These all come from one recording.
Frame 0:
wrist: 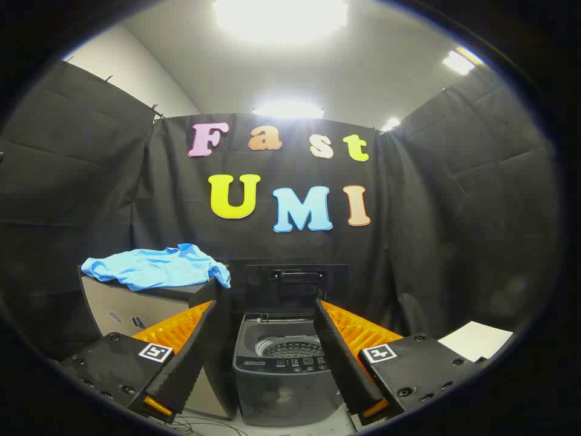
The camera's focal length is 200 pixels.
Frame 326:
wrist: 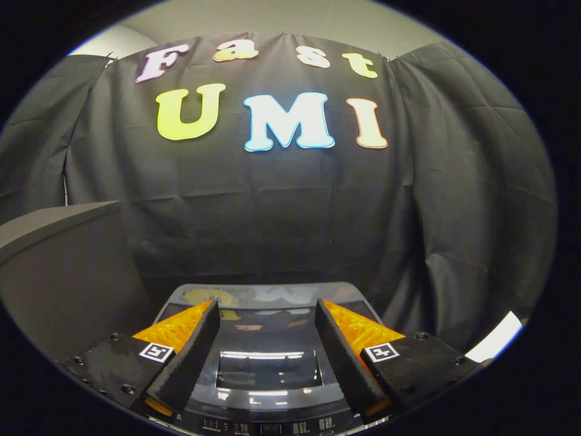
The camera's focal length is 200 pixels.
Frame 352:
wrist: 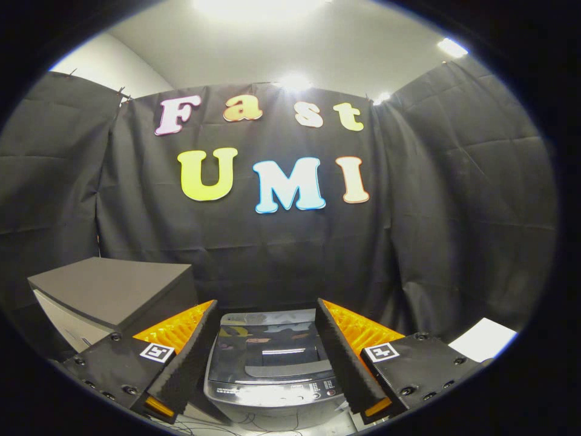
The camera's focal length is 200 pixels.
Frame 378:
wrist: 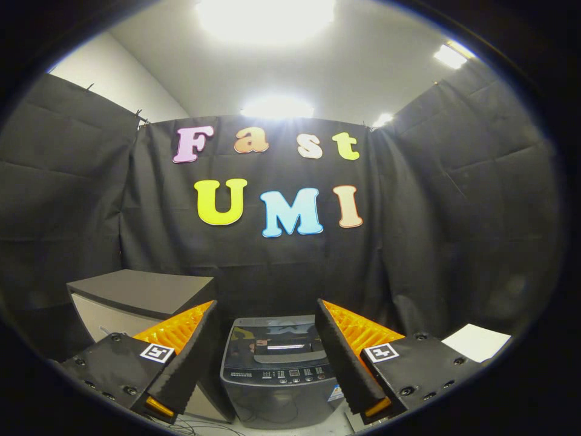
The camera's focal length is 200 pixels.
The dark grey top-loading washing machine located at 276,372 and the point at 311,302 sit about 30.0 inches from each other.
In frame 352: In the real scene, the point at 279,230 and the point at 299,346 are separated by 25.8 inches, point to point.
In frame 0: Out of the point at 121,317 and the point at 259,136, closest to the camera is the point at 121,317.
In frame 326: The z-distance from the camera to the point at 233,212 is 29.3 inches.
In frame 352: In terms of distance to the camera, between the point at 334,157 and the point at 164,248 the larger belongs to the point at 334,157.
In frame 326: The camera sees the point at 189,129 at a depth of 25.7 inches.
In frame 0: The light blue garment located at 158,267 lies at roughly 15.2 inches from the camera.
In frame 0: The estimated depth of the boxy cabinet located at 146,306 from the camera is 11.5 inches.
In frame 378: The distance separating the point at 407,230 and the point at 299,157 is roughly 33.3 inches.
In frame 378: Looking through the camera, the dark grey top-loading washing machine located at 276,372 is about 14.1 inches away.
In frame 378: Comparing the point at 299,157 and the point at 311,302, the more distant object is the point at 299,157.
